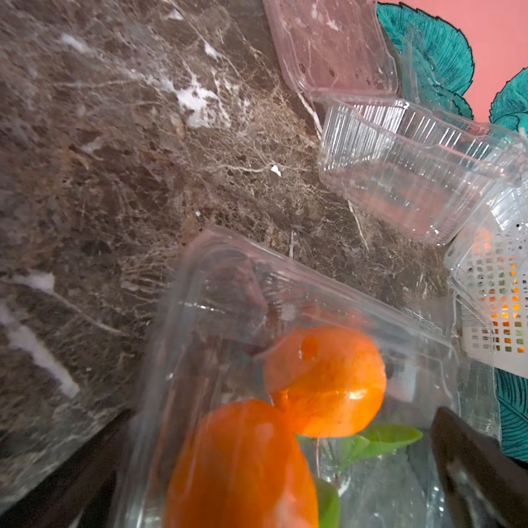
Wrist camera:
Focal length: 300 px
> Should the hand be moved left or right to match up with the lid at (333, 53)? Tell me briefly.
Confirmed: right.
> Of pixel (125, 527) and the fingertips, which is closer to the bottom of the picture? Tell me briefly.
Pixel (125, 527) is nearer the bottom of the picture than the fingertips.
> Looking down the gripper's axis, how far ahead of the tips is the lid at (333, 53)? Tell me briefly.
Roughly 26.2 centimetres ahead of the tips.
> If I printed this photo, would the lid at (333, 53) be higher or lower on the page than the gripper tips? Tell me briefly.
The lid at (333, 53) is higher in the photo.
